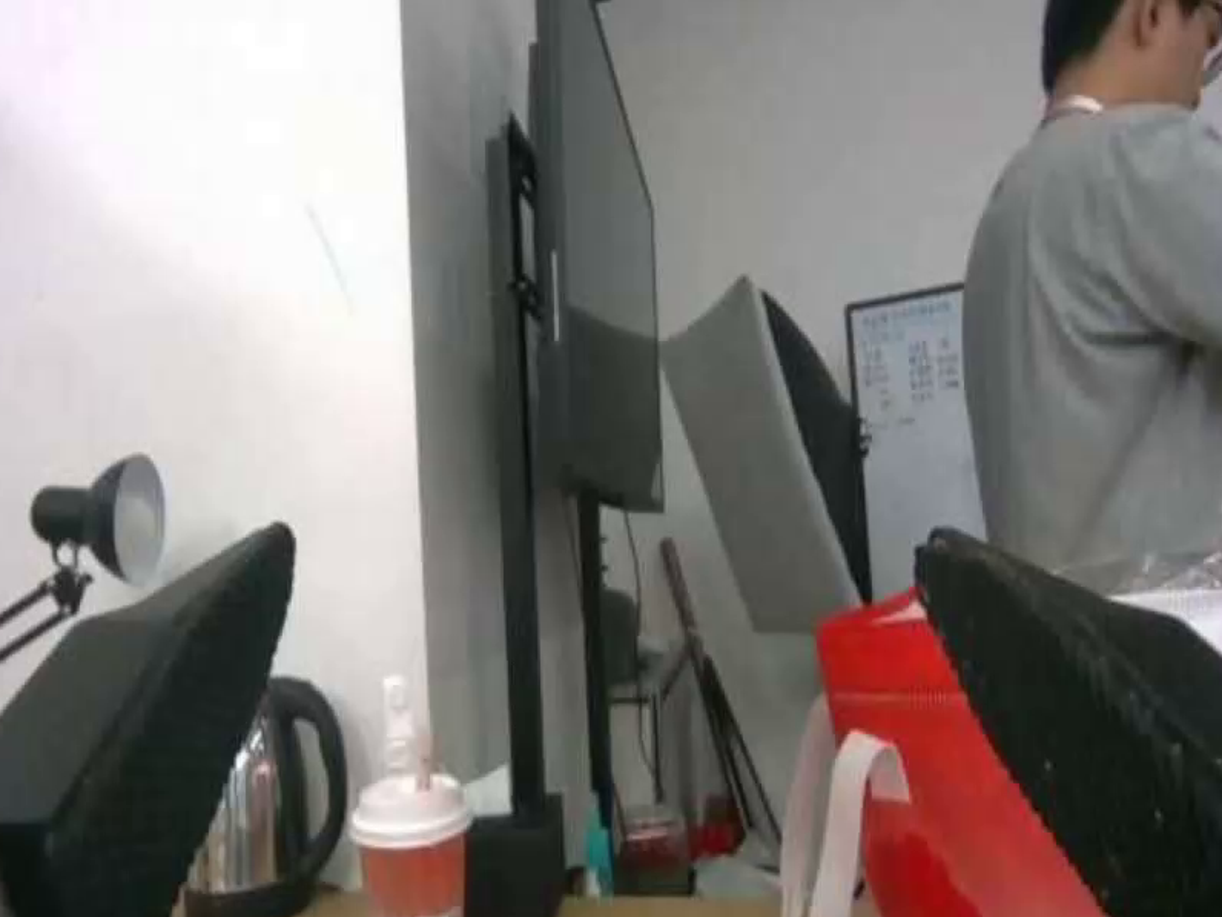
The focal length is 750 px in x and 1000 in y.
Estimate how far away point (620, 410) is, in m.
1.277
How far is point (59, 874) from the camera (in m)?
0.069
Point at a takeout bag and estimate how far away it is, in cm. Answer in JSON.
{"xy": [940, 856], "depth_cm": 31.9}
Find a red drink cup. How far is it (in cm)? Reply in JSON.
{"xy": [412, 902], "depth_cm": 51.7}
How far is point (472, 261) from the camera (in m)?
1.196
